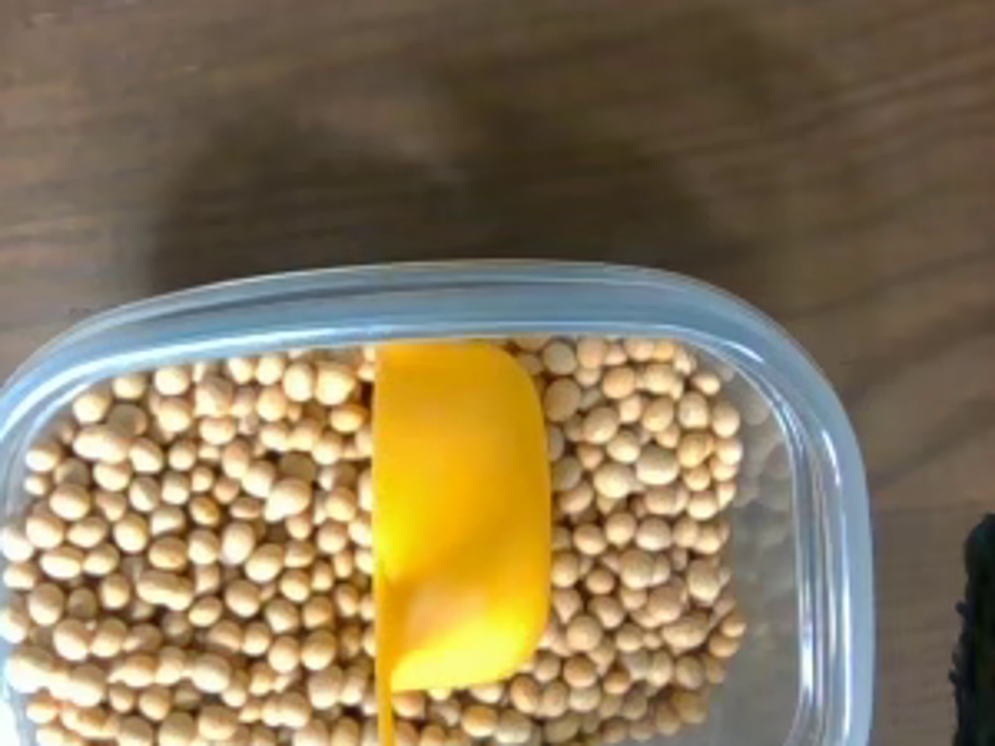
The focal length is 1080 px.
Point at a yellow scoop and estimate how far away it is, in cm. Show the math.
Location: (462, 426)
Opposite edges: (376, 615), (545, 615)
Size in the image = 545 - 376 = 169 px
Actual size ≈ 3.2 cm
Depth = focal length × actual size / size in the image = 1080 × 3.2 / 169 = 20.4 cm
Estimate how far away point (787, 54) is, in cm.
24.3
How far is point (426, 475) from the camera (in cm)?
19.4
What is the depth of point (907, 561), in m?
0.26
